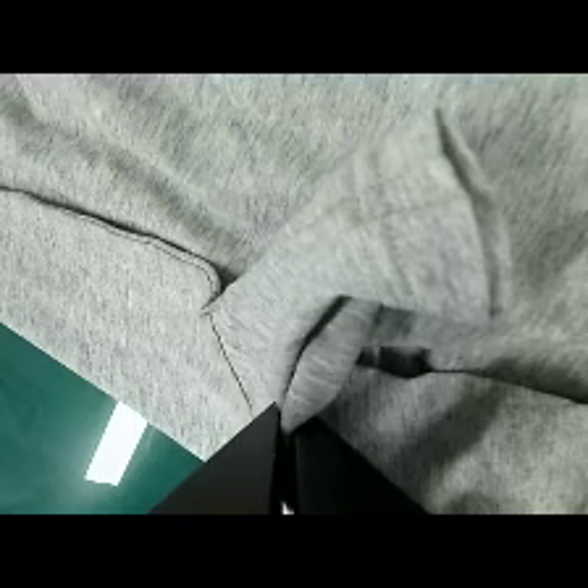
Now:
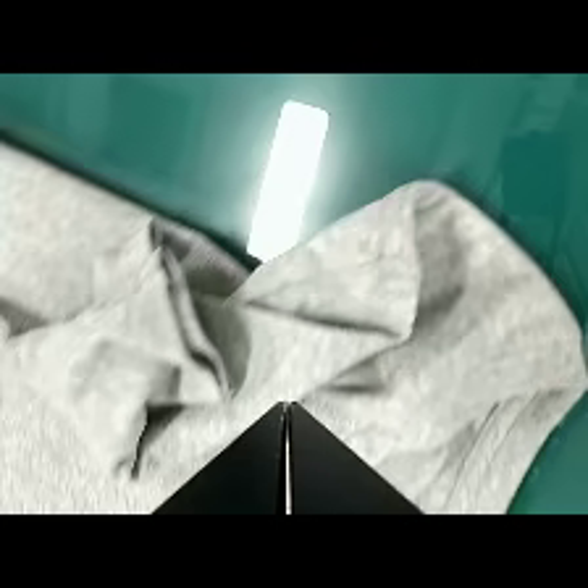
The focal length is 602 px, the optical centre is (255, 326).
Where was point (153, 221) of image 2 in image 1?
out of view
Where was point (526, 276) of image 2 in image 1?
out of view
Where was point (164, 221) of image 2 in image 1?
out of view
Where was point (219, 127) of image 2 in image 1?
out of view
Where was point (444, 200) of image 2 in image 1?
out of view
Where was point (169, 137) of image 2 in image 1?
out of view
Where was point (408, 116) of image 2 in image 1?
out of view
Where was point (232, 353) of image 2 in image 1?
out of view
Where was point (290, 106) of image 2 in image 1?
out of view
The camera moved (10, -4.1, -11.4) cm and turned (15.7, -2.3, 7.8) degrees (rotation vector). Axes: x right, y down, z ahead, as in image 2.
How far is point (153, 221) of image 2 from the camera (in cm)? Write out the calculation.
In image 1: out of view, so can't triangulate
Depth ≈ 25.8 cm
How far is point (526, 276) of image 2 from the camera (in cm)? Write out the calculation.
In image 1: out of view, so can't triangulate
Depth ≈ 21.0 cm
